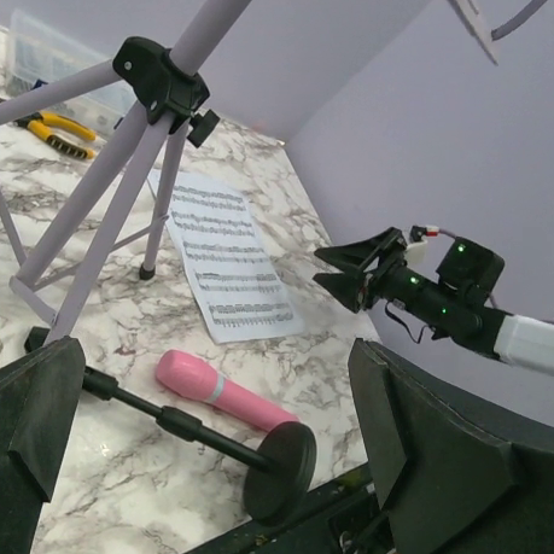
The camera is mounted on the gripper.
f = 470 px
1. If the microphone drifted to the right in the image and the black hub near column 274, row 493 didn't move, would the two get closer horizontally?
Yes.
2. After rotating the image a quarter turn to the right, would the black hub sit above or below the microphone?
Below.
